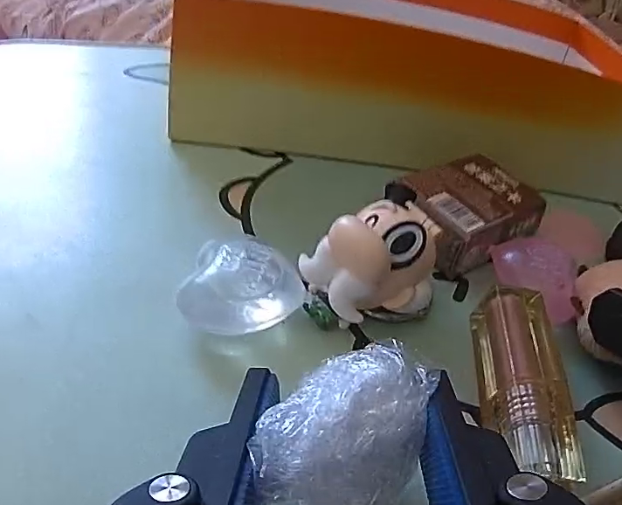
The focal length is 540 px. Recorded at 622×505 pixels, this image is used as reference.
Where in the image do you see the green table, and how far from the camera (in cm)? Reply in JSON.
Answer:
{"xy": [10, 278], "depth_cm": 15.4}

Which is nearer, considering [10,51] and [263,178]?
[263,178]

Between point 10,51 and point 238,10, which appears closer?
point 238,10

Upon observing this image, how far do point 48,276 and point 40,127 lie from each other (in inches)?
3.95

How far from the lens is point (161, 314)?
0.156 metres

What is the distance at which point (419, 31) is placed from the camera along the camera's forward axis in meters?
0.192

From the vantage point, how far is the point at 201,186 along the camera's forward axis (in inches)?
8.14

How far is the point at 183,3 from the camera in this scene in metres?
0.186

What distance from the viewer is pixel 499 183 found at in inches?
8.11

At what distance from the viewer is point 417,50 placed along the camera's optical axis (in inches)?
7.76

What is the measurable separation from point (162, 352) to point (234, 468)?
2.72 inches

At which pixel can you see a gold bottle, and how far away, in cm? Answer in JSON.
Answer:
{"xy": [521, 382], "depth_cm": 13.7}

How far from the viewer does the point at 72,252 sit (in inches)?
6.61

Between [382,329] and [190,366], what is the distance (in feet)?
0.196

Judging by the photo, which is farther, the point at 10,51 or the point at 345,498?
the point at 10,51

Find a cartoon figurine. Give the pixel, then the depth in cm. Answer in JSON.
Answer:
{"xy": [377, 261], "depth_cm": 14.5}

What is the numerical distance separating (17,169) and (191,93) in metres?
0.080

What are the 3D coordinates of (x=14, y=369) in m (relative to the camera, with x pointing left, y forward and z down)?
(0.083, 0.131, 0.032)

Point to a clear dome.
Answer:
[238, 278]

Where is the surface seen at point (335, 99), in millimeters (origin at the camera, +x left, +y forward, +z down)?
(-10, 211, -62)

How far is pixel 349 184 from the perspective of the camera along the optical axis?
0.733 ft
